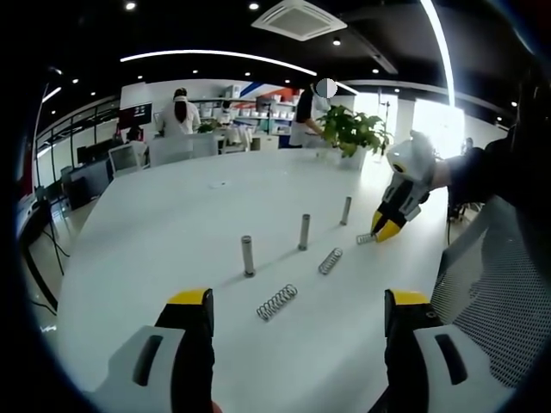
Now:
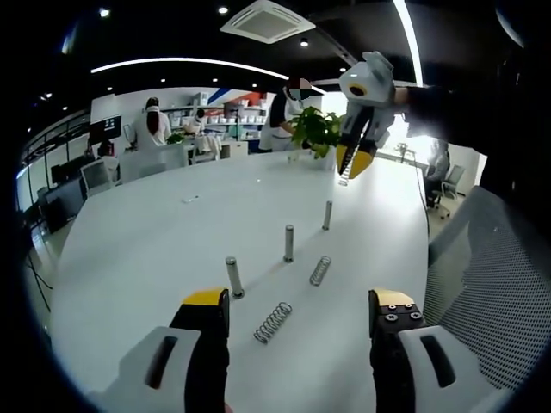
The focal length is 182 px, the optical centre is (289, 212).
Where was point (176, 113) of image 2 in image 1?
[208, 104]
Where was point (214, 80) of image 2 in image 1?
[247, 74]
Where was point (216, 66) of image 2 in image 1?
[248, 60]
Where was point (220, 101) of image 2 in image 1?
[253, 94]
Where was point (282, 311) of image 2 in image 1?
[288, 293]
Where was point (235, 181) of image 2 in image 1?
[261, 173]
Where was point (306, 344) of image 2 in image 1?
[304, 327]
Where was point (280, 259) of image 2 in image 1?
[294, 247]
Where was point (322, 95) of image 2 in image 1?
[354, 95]
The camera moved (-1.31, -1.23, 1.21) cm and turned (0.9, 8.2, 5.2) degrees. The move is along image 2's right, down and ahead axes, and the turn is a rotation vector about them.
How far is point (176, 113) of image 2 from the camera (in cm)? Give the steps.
Match in image 1: (208, 104)
Lens distortion: too large to triangulate
Estimated depth ≈ 286.8 cm
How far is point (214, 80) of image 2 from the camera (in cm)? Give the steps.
Match in image 1: (247, 74)
Lens distortion: too large to triangulate
Estimated depth ≈ 319.6 cm
